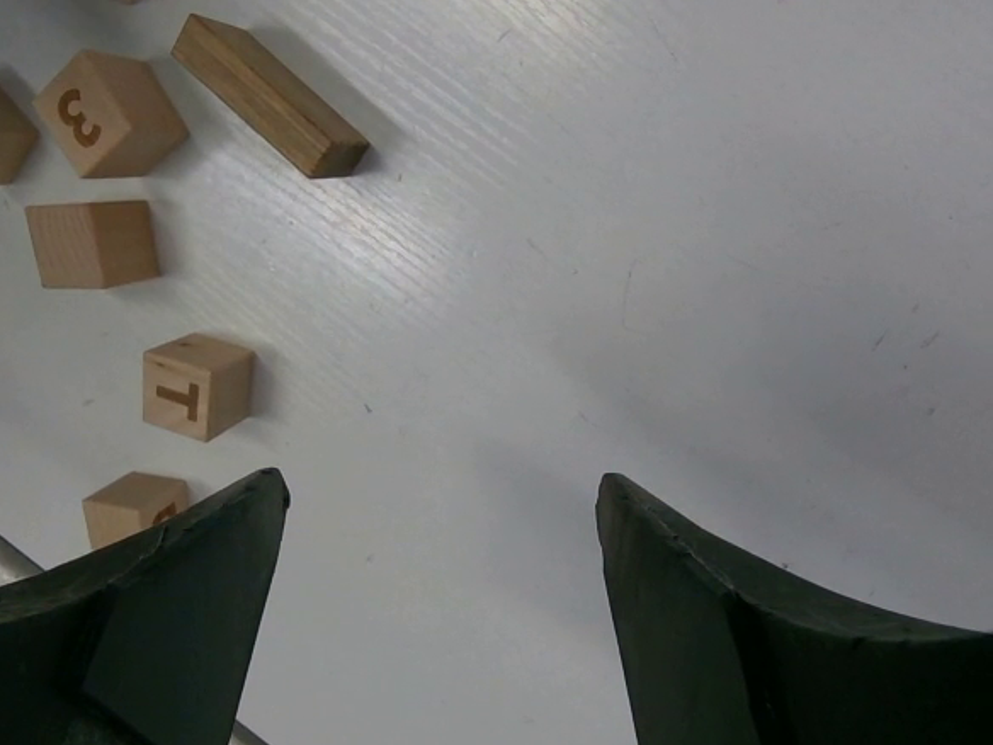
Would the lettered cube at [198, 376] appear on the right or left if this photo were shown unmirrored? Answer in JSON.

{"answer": "left"}

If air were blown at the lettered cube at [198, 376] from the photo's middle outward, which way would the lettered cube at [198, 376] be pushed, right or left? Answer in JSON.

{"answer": "left"}

